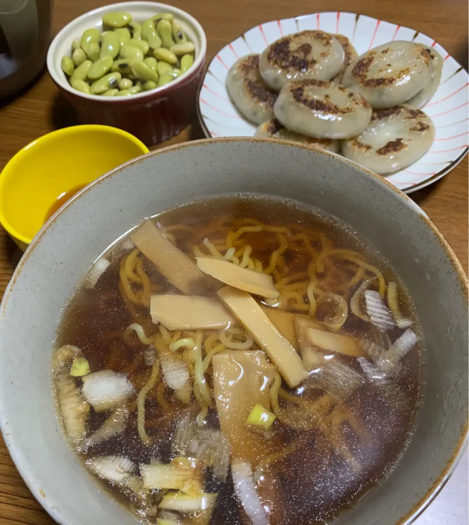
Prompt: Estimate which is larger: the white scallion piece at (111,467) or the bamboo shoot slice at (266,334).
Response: bamboo shoot slice

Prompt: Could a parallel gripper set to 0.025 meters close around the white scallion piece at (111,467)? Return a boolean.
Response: True

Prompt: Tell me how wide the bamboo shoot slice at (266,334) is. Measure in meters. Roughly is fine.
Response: 0.01

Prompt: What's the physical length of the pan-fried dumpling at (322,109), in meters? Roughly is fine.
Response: 0.05

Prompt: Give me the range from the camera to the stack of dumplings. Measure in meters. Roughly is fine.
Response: 0.35

